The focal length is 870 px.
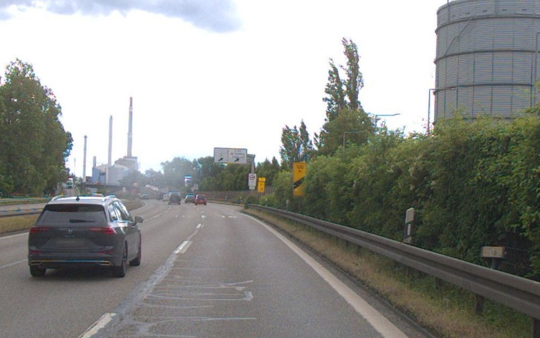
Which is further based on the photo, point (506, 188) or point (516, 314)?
point (506, 188)

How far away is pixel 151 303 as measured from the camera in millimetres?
12329

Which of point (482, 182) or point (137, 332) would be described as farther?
point (482, 182)

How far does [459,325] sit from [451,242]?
495 cm

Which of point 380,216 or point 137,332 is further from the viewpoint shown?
point 380,216

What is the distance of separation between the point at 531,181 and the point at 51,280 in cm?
909

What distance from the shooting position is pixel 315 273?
17686 millimetres

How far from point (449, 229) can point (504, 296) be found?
5458 millimetres

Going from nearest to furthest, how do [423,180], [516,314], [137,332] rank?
[516,314], [137,332], [423,180]

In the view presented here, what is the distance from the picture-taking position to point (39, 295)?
1332 centimetres

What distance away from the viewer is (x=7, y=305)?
11862mm

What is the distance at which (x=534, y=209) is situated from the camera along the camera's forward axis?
9719 mm

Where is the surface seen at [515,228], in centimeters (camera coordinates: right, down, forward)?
(307, 70, 1084)

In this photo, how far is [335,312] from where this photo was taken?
38.2 feet

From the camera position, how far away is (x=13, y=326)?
10.2 metres

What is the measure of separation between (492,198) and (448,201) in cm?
272

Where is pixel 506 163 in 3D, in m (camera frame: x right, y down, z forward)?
(2.91, -0.06, 10.67)

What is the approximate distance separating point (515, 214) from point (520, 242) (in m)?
0.65

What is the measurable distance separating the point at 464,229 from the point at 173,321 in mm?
5175

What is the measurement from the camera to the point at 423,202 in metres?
16.7

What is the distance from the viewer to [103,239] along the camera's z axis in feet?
48.0

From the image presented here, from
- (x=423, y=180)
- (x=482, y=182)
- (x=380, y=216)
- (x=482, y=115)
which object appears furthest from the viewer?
(x=380, y=216)

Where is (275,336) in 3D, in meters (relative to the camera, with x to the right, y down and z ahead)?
(0.06, 1.75, 9.48)
